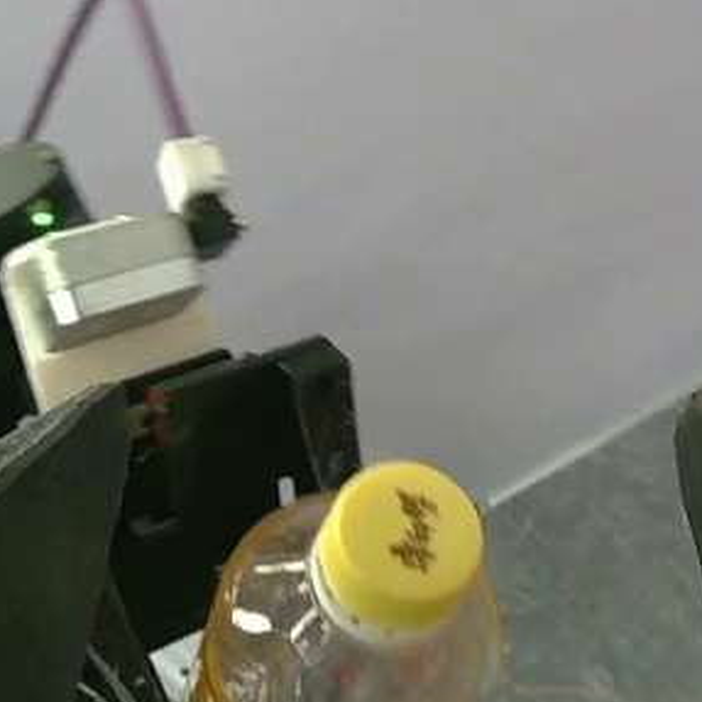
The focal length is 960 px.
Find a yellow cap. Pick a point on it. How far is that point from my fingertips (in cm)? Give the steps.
Where the fingertips would meet: pixel (400, 407), depth ~ 14.9 cm
Yellow cap: pixel (399, 549), depth ~ 17.7 cm
Ahead = object depth - fingertip depth = 17.7 - 14.9 = 2.8 cm
Right of the fingertips ~ -0.1 cm
Down from the fingertips ~ 3.0 cm
Total distance = sqrt(ahead**2 + right**2 + down**2) = sqrt(2.8**2 + (-0.1)**2 + 3.0**2) = 4.1 cm
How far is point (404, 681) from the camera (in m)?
0.194
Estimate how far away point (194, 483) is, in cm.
30.7
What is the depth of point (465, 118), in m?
0.768
